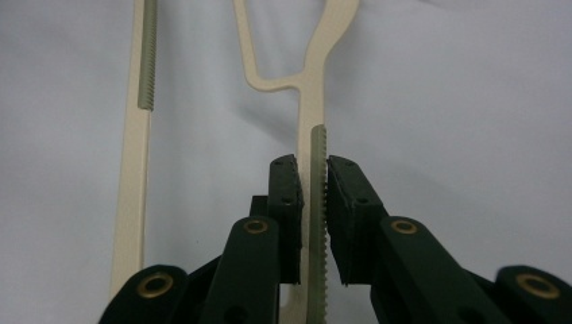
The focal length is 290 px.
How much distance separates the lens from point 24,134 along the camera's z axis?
16.5 cm

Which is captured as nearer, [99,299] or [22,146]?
[99,299]

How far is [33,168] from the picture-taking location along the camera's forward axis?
15.7cm

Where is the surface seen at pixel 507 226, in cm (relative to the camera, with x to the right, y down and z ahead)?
(9.9, 2.9, 13.0)

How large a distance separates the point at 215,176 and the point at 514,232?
140mm

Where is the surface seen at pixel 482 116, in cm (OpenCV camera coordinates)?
(10.1, -2.3, 14.9)

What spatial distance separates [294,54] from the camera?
0.560ft

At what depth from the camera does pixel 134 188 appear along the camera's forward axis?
96 millimetres

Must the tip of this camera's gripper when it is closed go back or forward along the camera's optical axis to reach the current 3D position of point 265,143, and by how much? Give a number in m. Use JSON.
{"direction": "forward", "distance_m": 0.040}

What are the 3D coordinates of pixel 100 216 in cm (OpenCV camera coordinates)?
(-9.2, 2.7, 14.5)

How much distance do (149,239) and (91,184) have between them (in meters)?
0.046

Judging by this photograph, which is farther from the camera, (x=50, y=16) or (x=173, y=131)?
(x=50, y=16)

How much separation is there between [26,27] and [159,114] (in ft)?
0.404

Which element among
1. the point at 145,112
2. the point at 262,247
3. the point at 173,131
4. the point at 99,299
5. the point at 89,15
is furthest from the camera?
the point at 89,15

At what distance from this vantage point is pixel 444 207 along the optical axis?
135 mm

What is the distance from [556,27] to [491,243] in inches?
5.18

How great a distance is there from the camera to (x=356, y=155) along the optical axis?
0.481ft

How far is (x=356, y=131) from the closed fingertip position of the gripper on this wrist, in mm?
53

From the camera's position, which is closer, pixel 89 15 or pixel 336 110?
pixel 336 110

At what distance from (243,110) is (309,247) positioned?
0.318 ft

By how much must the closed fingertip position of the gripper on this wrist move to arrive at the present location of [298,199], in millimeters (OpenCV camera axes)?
(-5, 4, -31)

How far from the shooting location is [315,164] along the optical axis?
9.5 centimetres

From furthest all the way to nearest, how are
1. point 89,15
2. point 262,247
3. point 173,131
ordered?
point 89,15 > point 173,131 > point 262,247

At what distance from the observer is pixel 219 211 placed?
0.466 ft

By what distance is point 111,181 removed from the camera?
0.496ft

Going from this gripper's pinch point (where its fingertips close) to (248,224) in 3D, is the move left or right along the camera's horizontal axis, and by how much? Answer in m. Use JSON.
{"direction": "left", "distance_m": 0.018}

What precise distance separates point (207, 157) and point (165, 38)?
0.087 meters
